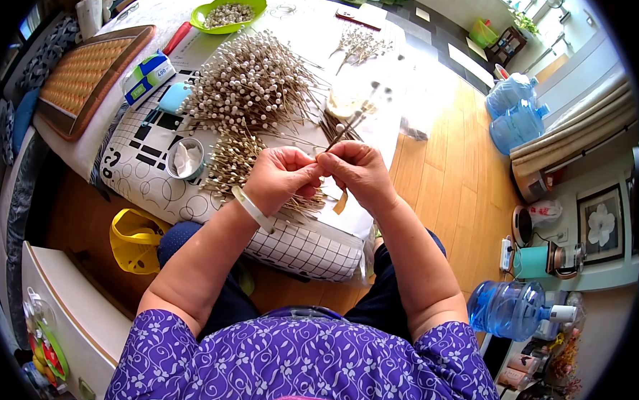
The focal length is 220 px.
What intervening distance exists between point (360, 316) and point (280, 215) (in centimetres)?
25.7

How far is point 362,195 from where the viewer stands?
0.28 m

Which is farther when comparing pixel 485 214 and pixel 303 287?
pixel 485 214

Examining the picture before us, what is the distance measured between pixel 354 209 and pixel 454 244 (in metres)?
0.75

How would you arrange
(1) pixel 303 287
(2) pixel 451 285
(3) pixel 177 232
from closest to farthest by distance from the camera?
1. (2) pixel 451 285
2. (3) pixel 177 232
3. (1) pixel 303 287

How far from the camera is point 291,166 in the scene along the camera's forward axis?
0.29 m

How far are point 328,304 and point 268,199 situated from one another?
641mm

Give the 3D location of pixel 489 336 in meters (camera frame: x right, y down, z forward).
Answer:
(0.921, 0.727, 0.740)

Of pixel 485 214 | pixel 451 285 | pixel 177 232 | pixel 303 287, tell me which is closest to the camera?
pixel 451 285

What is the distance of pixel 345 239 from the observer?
0.40 metres

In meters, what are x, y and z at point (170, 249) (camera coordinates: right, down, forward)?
(-0.234, 0.079, 0.283)

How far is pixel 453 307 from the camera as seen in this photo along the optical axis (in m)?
0.25

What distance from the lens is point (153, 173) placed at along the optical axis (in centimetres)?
36.4

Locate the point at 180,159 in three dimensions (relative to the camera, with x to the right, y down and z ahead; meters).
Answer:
(-0.266, -0.077, 0.356)

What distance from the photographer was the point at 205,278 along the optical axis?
239 millimetres

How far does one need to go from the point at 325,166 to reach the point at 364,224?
188 mm

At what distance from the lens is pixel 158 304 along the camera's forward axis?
20.3cm

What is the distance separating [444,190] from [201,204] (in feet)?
3.23

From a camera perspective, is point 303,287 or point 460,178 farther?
point 460,178

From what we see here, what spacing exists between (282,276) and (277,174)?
1.847 ft

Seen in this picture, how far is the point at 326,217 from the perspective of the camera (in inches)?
15.76

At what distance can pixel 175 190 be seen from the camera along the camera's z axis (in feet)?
1.20

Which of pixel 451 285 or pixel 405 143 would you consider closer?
pixel 451 285
